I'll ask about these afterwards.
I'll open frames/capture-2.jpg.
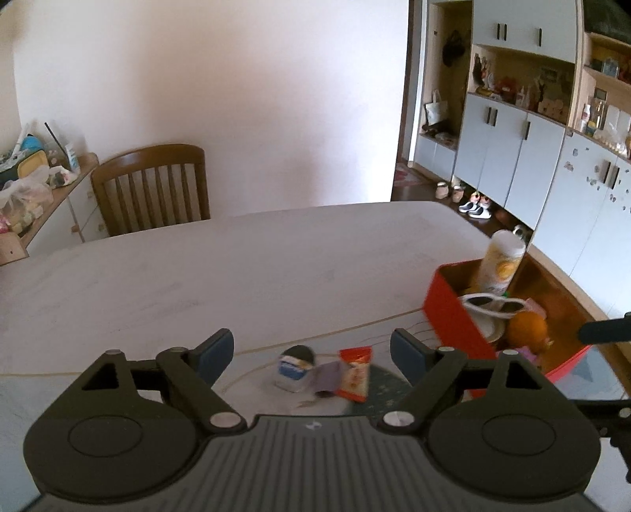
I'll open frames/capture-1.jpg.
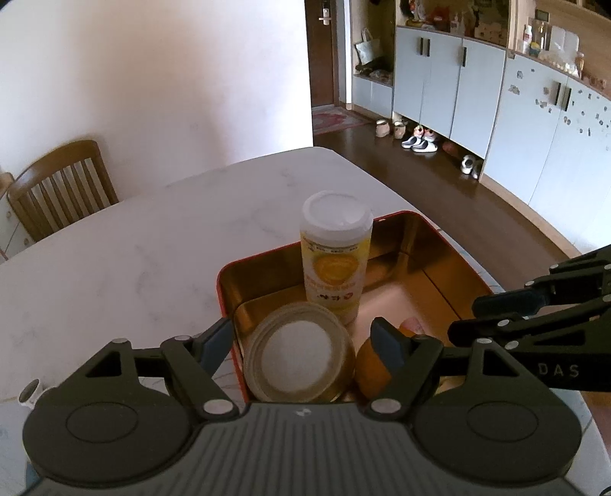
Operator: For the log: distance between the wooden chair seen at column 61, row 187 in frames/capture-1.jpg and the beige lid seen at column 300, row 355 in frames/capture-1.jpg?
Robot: 1135 millimeters
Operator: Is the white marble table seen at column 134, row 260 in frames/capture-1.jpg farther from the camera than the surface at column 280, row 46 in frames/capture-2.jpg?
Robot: No
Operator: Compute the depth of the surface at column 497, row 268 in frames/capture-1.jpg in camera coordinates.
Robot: 1209 millimeters
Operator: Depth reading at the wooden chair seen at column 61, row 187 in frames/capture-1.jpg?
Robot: 765 millimeters
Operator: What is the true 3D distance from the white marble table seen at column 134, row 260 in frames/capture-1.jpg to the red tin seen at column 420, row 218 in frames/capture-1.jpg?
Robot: 328 millimeters
